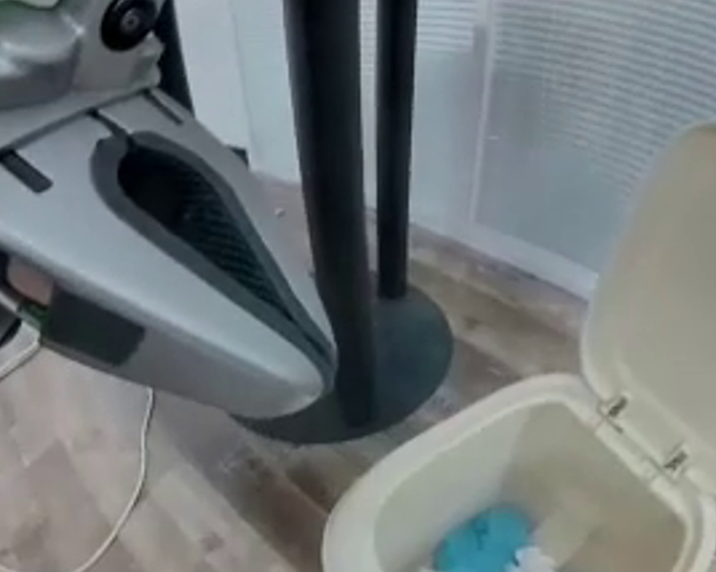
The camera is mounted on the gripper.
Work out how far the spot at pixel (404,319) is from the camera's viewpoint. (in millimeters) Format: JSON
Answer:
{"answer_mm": 956}
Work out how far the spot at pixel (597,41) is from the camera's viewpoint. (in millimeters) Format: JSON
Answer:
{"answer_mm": 762}
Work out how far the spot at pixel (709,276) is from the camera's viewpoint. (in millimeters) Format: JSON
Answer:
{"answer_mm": 212}
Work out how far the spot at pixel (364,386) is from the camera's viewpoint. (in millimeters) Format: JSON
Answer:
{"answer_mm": 680}
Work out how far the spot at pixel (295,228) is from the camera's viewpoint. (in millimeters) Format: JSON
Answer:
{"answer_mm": 1389}
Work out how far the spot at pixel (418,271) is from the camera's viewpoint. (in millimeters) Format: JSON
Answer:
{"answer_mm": 1125}
